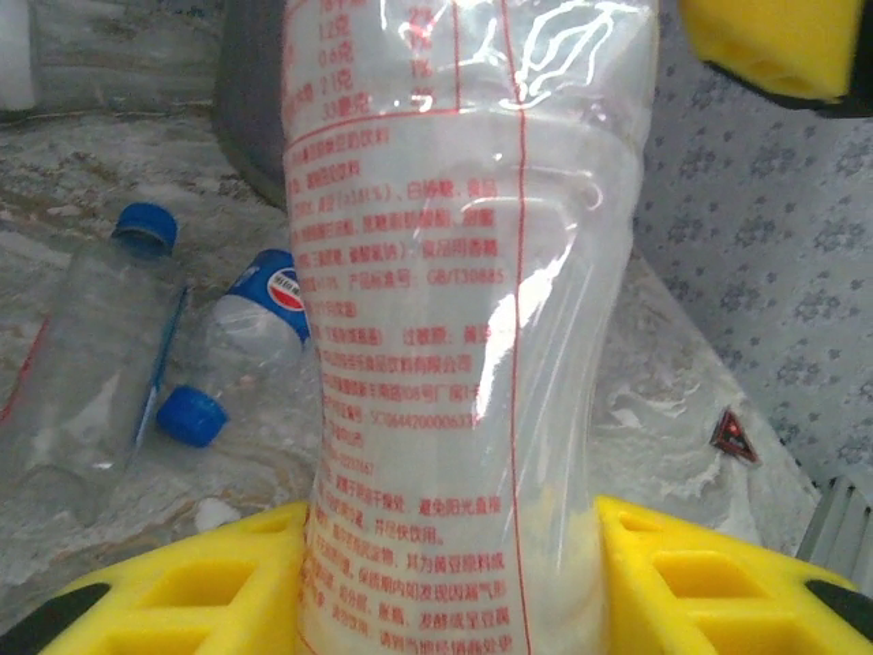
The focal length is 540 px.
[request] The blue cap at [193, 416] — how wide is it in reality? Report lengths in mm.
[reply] About 30 millimeters across.
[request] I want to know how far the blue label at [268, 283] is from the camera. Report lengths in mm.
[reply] The camera is 298 millimeters from the blue label at [268, 283].
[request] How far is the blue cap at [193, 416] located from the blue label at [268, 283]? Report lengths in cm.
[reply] About 8.2 centimeters.
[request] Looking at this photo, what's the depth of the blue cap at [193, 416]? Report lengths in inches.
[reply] Somewhere near 10.3 inches.
